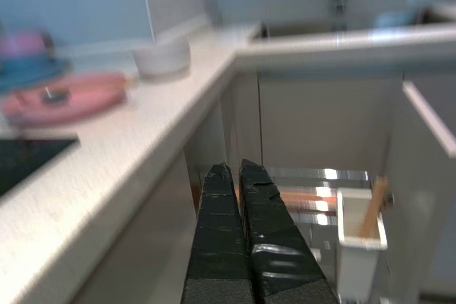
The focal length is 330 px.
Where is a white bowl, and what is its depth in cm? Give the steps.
Position in the image: (162, 59)
Edges: (136, 64), (190, 54)
Size in pixels = sqrt((190 - 136)^2 + (64 - 54)^2) = 55 px
Real size: about 10.2 cm
Depth = focal length * real size / size in pixels = 330 * 10.2 / 55 = 61.2 cm
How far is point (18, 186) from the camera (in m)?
0.305
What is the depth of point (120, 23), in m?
0.756
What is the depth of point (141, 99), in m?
0.506
